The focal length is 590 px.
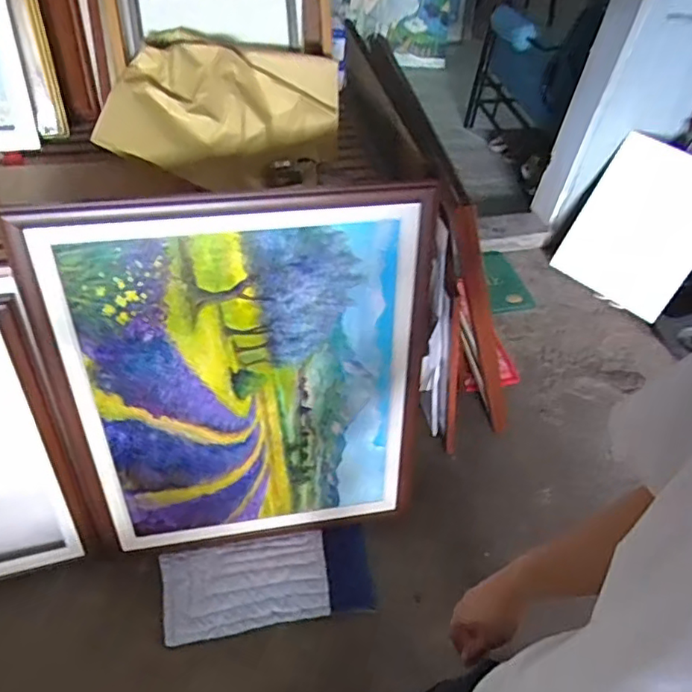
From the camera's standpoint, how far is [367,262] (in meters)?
1.116

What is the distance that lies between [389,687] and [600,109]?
1.960m

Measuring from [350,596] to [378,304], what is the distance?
0.710 m

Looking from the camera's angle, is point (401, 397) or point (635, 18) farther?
point (635, 18)

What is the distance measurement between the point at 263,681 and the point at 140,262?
0.956 meters

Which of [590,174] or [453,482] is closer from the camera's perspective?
[453,482]

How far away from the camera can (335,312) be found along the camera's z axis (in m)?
1.160

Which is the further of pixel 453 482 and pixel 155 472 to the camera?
pixel 453 482

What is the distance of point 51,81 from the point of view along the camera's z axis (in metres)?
1.188

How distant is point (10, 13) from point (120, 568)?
1167 millimetres

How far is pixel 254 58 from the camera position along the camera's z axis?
3.894ft

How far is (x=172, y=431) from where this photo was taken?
1237 mm

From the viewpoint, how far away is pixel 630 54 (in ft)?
6.476

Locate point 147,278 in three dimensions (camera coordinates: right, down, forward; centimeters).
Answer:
(-34.7, -11.8, 103.9)

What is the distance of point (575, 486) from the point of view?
168.9 cm

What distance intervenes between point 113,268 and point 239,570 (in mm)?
786

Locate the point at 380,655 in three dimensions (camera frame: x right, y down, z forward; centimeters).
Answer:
(7.7, 68.3, 131.5)

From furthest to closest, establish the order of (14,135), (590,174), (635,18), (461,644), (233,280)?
1. (590,174)
2. (635,18)
3. (14,135)
4. (233,280)
5. (461,644)

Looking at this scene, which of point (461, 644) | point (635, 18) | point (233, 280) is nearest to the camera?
point (461, 644)

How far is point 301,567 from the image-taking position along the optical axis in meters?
1.431

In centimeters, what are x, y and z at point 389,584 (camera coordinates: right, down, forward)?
(10.5, 57.6, 143.4)

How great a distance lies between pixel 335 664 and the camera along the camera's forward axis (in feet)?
4.427

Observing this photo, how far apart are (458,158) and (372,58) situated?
129.2 centimetres
